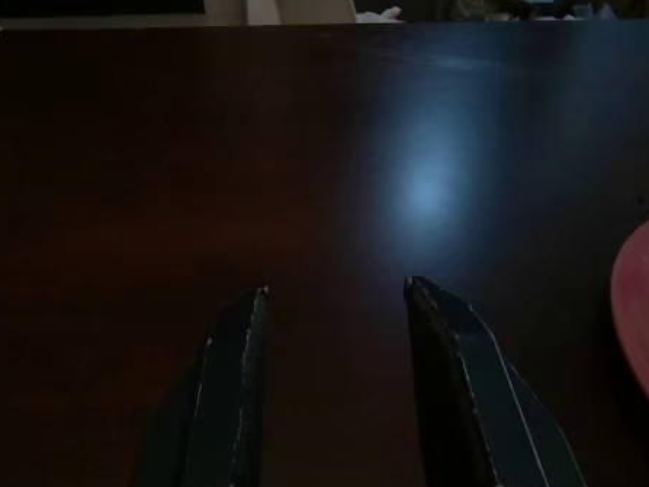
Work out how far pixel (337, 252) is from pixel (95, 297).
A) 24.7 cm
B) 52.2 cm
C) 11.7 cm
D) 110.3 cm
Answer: C
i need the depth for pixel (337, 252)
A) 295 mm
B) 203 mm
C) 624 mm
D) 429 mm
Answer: A
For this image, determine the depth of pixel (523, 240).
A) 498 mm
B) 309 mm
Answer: B
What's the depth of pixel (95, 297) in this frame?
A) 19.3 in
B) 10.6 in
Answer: B
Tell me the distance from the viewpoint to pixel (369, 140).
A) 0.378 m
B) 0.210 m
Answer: A
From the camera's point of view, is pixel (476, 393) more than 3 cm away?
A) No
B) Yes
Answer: B
